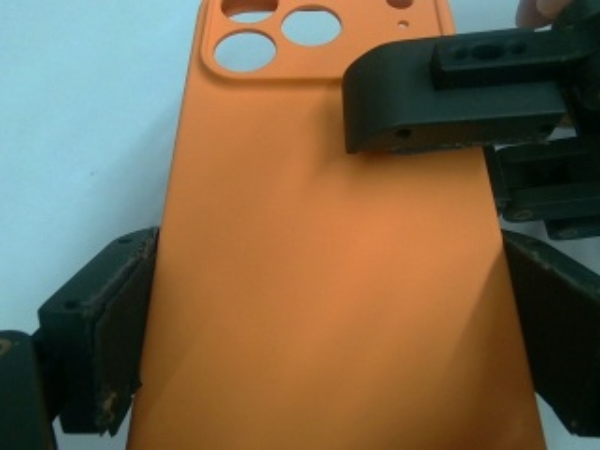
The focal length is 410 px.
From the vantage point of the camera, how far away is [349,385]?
0.218ft

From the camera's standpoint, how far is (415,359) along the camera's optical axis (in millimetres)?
69

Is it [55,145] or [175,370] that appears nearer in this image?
[175,370]

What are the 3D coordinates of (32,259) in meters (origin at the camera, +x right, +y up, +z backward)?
(-0.108, -0.014, -0.159)

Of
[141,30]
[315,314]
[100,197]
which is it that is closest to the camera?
[315,314]

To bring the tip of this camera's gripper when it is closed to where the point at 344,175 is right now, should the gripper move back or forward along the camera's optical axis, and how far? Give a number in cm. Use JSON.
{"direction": "back", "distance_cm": 3.1}

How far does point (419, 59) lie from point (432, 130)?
0.014 m

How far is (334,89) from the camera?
9.1 cm

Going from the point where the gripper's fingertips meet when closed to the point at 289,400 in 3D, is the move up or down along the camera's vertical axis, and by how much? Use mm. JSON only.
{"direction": "down", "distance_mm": 22}

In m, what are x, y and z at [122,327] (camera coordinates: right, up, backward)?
(-0.028, -0.016, -0.063)

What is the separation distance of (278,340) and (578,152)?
0.084 metres

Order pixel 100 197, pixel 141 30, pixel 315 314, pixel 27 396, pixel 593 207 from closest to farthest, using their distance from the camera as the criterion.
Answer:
pixel 27 396 < pixel 315 314 < pixel 593 207 < pixel 100 197 < pixel 141 30

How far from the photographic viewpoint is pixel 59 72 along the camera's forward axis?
7.66 inches

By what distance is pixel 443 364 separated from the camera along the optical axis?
68 mm

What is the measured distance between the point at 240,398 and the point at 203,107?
0.199 feet

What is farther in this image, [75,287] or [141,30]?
[141,30]

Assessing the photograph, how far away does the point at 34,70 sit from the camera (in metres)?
0.194

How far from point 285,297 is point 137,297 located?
26 mm

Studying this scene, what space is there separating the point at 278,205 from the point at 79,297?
38 millimetres

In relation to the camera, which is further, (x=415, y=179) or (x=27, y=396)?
(x=415, y=179)

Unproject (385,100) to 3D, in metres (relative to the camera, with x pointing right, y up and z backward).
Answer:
(0.015, 0.022, -0.071)

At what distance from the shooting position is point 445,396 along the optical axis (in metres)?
0.066

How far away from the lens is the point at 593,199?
94 mm

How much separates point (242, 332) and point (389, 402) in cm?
2.6

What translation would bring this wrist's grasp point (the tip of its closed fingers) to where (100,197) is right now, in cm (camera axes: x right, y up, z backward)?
(-9.3, 1.8, -5.9)

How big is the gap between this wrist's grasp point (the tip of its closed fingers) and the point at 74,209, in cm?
11.8

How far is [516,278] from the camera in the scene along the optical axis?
0.248 ft
